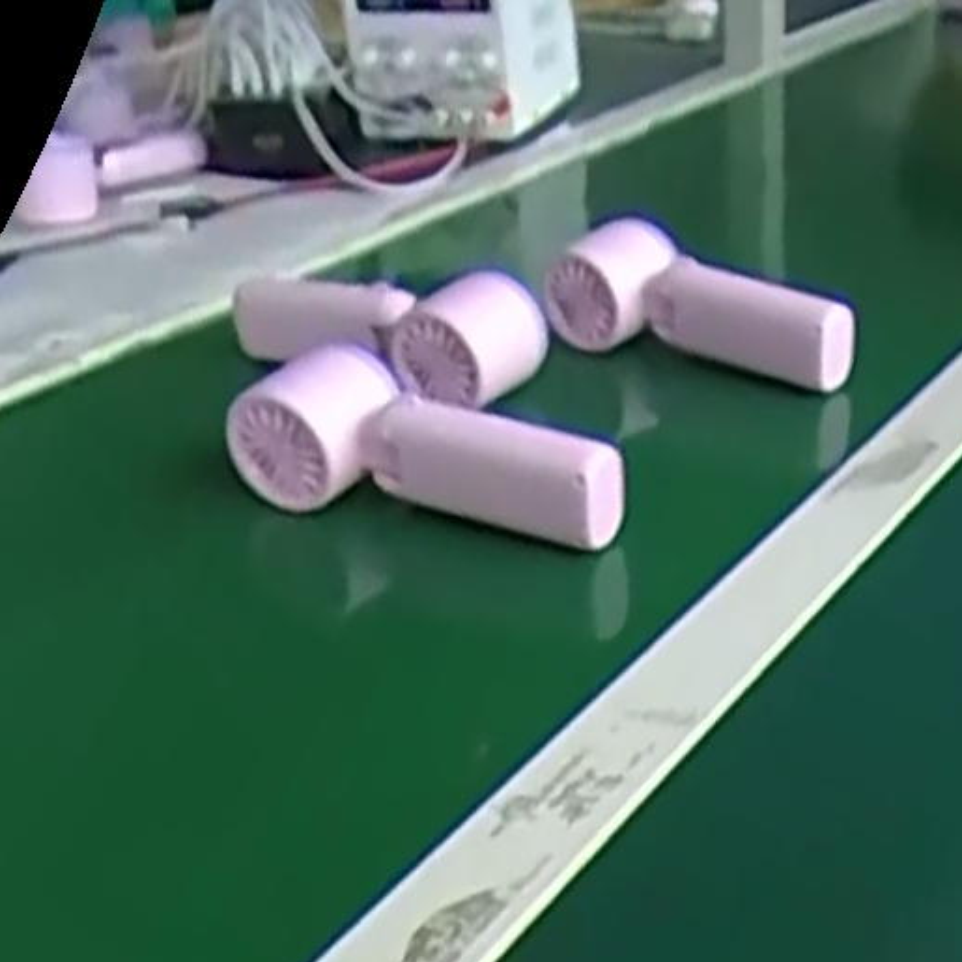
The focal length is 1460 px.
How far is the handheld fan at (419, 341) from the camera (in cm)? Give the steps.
Endpoints: (240, 345), (547, 335)
Actual size: about 15.5 cm
Apparent size = sqrt((547 - 240)^2 + (345 - 335)^2) = 307 px
Depth = focal length * actual size / apparent size = 1460 * 15.5 / 307 = 73.7 cm
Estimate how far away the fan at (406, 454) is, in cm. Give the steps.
Endpoints: (226, 416), (625, 469)
Actual size: about 16.6 cm
Apparent size = sqrt((625 - 226)^2 + (469 - 416)^2) = 403 px
Depth = focal length * actual size / apparent size = 1460 * 16.6 / 403 = 60.1 cm
